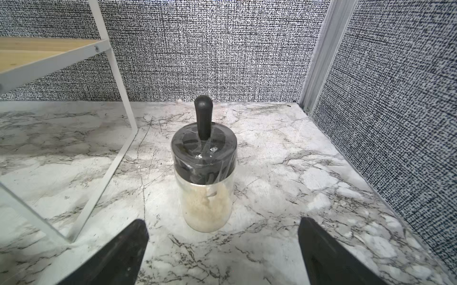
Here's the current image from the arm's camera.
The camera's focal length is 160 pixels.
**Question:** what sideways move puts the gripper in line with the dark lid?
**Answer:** 18 millimetres to the left

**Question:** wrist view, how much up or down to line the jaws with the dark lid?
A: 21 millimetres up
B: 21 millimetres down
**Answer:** A

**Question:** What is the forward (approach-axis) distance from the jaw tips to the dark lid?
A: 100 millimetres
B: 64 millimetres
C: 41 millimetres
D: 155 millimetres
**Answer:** B

